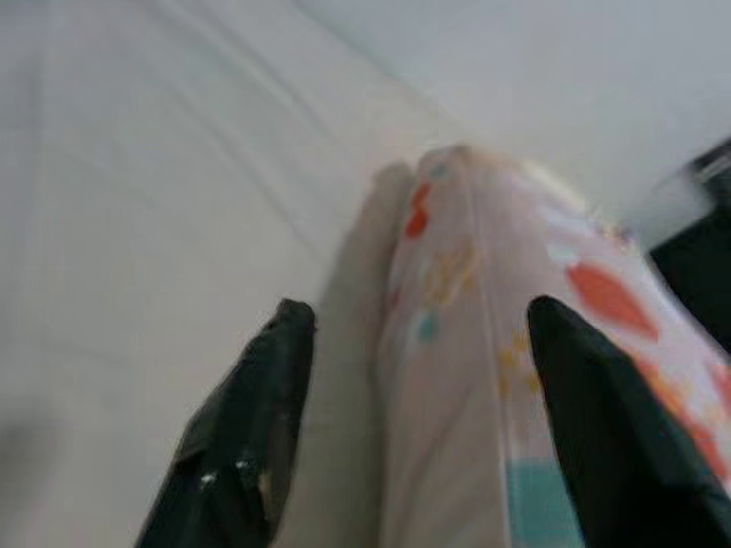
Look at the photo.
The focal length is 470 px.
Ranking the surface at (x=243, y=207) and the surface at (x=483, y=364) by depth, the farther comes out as the surface at (x=243, y=207).
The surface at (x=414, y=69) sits 845 mm from the camera.
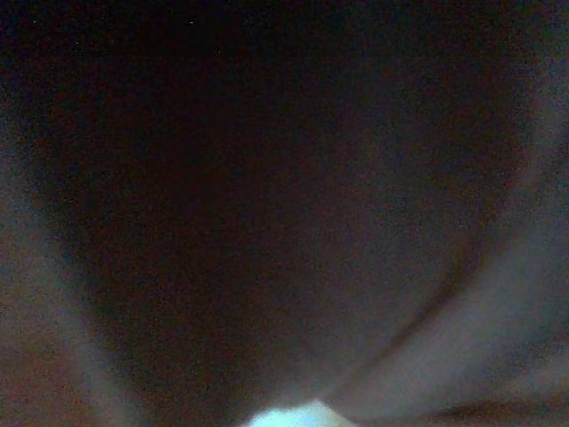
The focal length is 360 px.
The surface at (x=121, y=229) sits 74 mm from the camera.
